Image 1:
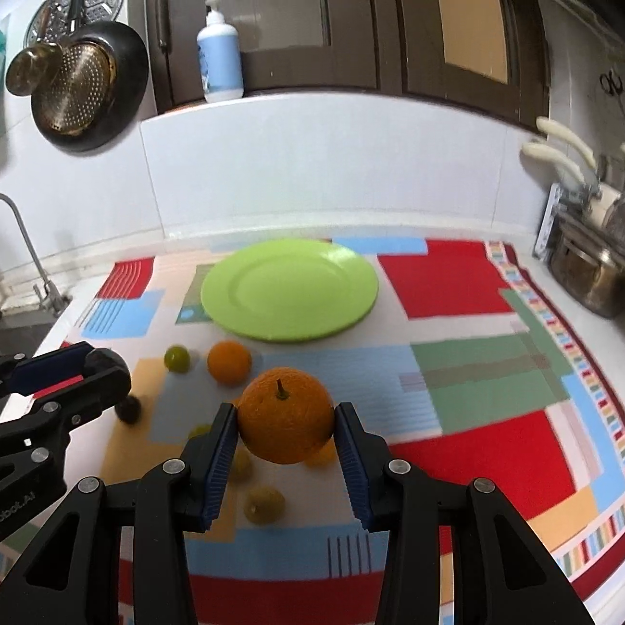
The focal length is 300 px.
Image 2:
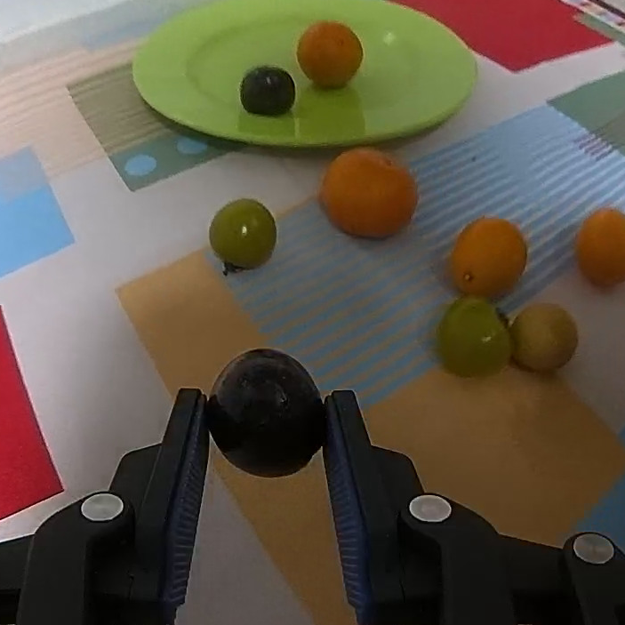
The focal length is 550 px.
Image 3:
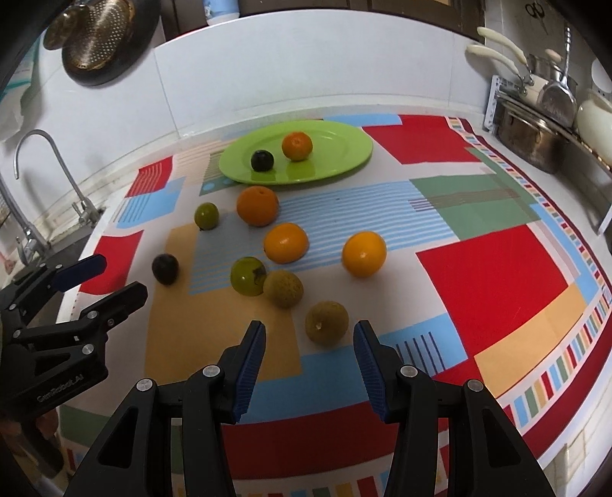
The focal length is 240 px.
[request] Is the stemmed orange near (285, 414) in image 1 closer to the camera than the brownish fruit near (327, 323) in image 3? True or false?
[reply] true
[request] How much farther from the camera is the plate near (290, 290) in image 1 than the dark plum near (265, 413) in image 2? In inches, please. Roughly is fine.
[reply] 10 in
